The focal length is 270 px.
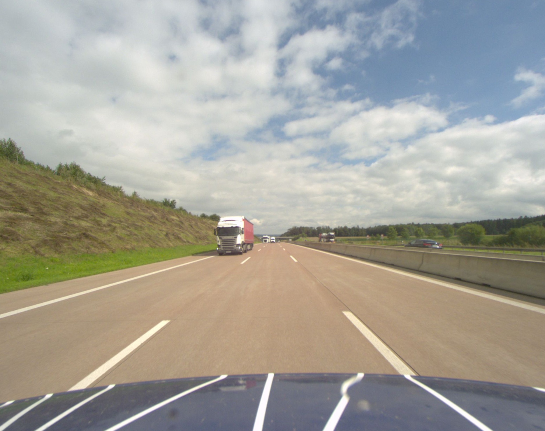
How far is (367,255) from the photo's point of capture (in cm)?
1742

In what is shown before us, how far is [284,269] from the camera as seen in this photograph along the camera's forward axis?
13.7m

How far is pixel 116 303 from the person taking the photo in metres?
7.15

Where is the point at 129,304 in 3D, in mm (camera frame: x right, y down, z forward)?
(-3905, 2429, 7006)

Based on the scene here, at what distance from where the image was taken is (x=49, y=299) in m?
7.92

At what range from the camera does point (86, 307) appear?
22.1ft

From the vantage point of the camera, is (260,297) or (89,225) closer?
(260,297)

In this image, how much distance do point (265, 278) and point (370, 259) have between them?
8.72 meters

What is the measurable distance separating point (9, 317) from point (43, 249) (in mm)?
13434

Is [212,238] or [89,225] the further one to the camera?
[212,238]

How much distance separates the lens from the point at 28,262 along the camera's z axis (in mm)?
14552

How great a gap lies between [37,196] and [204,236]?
3639 cm

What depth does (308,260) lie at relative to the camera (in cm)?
1823

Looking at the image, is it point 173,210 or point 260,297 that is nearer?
point 260,297

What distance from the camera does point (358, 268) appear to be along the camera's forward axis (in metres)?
13.1

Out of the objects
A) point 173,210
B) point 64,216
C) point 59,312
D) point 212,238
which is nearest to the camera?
point 59,312

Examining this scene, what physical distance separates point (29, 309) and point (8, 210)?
55.9ft

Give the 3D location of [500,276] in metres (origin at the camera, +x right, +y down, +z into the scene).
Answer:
(6.19, 1.66, 7.08)

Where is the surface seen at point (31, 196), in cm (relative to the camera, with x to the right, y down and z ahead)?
(-2105, -160, 2335)

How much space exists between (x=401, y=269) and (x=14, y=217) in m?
24.3

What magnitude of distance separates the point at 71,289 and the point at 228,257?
47.9ft

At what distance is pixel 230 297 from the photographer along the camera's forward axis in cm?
745

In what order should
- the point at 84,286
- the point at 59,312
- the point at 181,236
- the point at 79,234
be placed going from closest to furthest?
1. the point at 59,312
2. the point at 84,286
3. the point at 79,234
4. the point at 181,236
